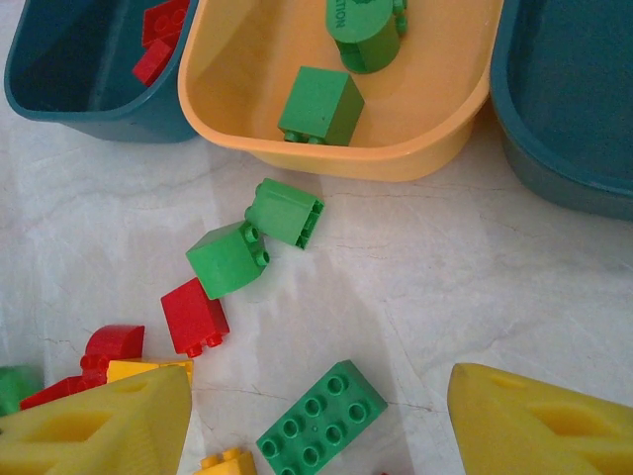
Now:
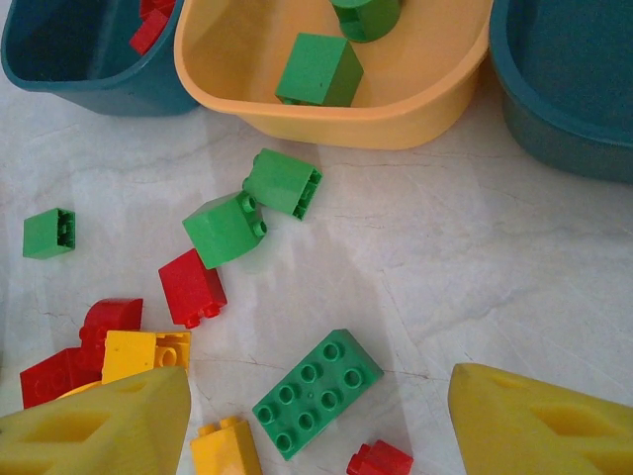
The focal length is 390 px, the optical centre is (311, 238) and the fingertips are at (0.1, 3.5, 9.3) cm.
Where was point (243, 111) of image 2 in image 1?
[247, 147]
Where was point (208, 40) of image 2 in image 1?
[211, 72]
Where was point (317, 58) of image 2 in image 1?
[320, 92]
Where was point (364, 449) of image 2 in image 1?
out of view
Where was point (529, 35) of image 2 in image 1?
[527, 71]
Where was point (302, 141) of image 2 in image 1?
[304, 171]
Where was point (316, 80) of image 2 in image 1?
[318, 113]
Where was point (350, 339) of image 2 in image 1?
[354, 372]
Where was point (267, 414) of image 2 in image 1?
[271, 447]
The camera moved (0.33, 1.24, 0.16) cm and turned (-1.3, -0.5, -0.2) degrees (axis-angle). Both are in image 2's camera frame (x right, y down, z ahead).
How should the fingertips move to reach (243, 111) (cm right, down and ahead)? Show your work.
Same point in image 1: (247, 147)
Lens distortion: small
With the camera's turn undone = (247, 147) rotated by (1.3, 0.5, 0.2) degrees = (250, 138)
Shift in y = 138 - 111 = 27 px
Pixels from centre = 138 - 238 = -100 px
Depth = (focal length * move down - pixels from centre * move ahead) / shift = (390 * 1.24 - (-100) * 0.16) / 27 = (483.6 - (-16)) / 27 = 499.6 / 27 = 18.5 cm
Right of the camera = (x - centre x) * depth / focal length = (243 - 311) * 18.5 / 390 = -3.2 cm
Down from the camera = (y - centre y) * depth / focal length = (111 - 238) * 18.5 / 390 = -6.0 cm
From the fingertips = (right, down, depth) - fingertips = (-3.2, -6.0, 18.5) - (0.1, 3.5, 9.3) = (-3.3, -9.5, 9.2) cm
Would closing now pinch that exact spot? no
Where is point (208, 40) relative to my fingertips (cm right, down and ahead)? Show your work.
Same point in image 1: (211, 72)
Lens distortion: small, but the shift is too small to rely on once the turn is undone
Depth by eye ≈ 22.2 cm
Right of the camera ≈ -6.0 cm
Down from the camera ≈ -11.4 cm
From the fingertips = (right, down, depth) - fingertips = (-6.0, -11.4, 22.2) - (0.1, 3.5, 9.3) = (-6.1, -14.9, 12.9) cm
Would closing now pinch that exact spot? no
